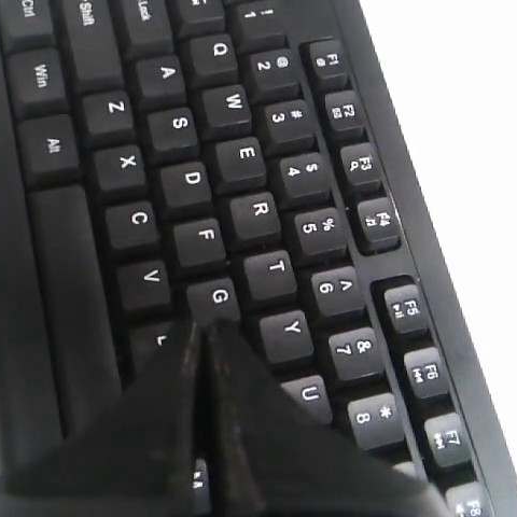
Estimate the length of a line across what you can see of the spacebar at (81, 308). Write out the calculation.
Physical size ~ 1.8 cm
Edges: (46, 314), (106, 304)
Size in pixels = sqrt((106 - 46)**2 + (314 - 304)**2) = 61 px
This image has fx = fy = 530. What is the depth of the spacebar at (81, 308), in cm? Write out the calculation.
Distance from the camera = focal length * physical size / size in pixels = 530 * 1.8 / 61 = 15.6 cm
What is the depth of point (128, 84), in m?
0.17
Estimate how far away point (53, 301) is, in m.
0.15
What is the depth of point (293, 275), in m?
0.16
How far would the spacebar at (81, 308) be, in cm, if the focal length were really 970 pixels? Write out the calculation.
Distance from the camera = focal length * physical size / size in pixels = 970 * 1.8 / 61 = 28.6 cm
